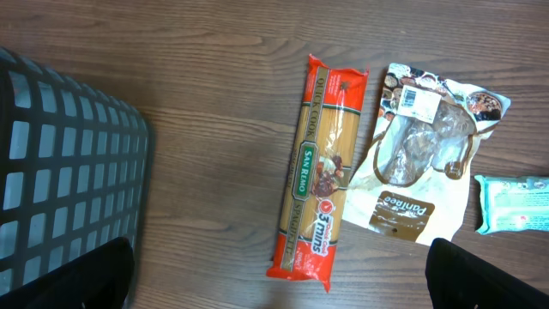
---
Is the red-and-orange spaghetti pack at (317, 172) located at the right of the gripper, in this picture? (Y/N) Y.
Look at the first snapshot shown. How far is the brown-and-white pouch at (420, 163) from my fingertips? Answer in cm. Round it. 33 cm.
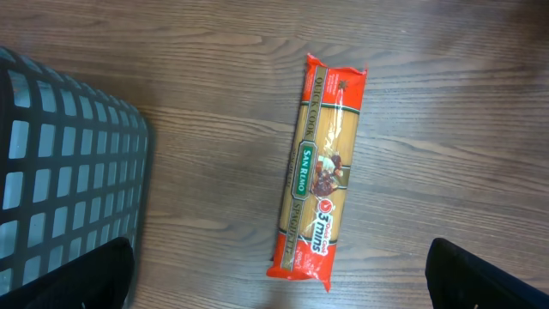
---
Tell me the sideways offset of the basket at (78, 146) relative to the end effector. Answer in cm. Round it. Left 18 cm.
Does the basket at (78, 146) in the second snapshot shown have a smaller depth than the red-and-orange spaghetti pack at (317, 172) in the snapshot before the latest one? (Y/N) Y.
